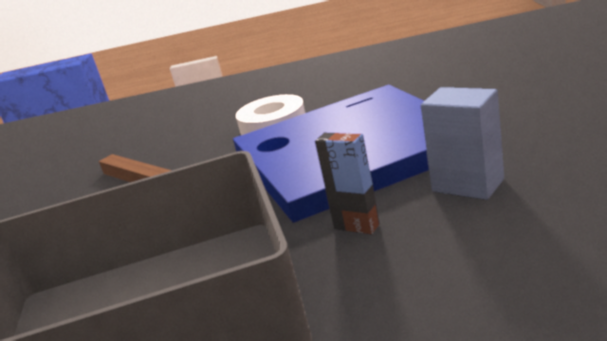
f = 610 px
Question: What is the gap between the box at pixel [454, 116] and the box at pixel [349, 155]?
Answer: 5.0 cm.

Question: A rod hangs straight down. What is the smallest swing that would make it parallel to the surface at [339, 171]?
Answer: 0 deg.

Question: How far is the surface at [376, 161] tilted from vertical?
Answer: 90 deg.

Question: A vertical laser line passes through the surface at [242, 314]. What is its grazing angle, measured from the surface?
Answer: 0 deg.

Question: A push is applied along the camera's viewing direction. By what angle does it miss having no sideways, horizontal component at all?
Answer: 64 deg.

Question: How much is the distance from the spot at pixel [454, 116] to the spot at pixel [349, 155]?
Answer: 7.3 cm.

